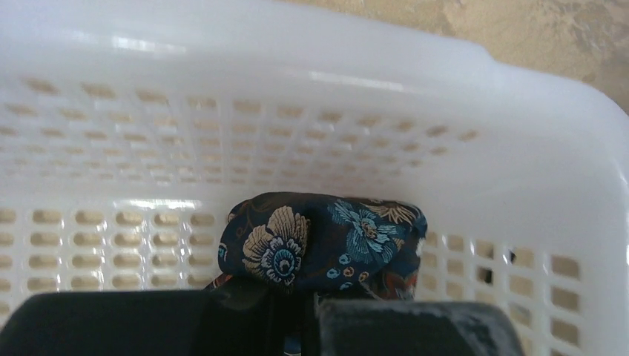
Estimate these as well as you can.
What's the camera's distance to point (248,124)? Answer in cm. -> 8.2
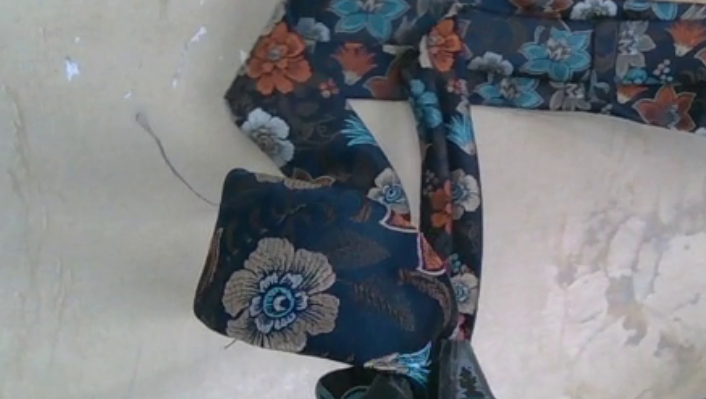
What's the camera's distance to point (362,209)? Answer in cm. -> 14.1
